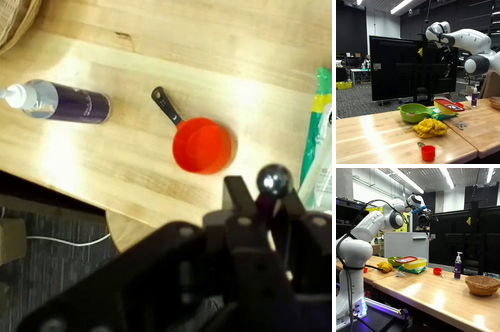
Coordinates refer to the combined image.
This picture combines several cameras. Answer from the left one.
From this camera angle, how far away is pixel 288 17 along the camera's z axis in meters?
0.520

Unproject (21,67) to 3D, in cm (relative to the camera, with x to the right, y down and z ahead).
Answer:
(-23.6, -16.2, 68.7)

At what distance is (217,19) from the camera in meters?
0.556

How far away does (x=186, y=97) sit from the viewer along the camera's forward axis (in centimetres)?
57.8

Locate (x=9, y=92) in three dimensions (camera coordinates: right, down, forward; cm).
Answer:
(-16.8, -7.9, 45.3)

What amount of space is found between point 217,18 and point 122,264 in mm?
509

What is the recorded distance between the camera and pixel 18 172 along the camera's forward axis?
70.3 centimetres

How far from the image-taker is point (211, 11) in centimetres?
55.9

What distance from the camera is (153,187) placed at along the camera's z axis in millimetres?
607

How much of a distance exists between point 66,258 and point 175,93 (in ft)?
4.545

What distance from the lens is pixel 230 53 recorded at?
0.550m

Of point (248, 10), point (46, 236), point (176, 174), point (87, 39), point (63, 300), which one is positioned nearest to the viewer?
point (63, 300)

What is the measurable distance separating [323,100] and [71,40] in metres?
0.391

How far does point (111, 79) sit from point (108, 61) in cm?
2.8

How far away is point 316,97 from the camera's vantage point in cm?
48.7

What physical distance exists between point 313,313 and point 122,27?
58.2cm

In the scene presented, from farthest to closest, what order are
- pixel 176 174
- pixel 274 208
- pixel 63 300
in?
pixel 176 174 > pixel 274 208 > pixel 63 300

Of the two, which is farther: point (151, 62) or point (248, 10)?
point (151, 62)

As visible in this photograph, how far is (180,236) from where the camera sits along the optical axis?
0.116m

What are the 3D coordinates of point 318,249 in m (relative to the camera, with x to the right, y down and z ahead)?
(0.042, 0.023, 0.112)

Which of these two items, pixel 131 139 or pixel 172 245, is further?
pixel 131 139

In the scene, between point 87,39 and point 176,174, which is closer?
point 176,174

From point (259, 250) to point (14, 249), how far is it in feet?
5.732
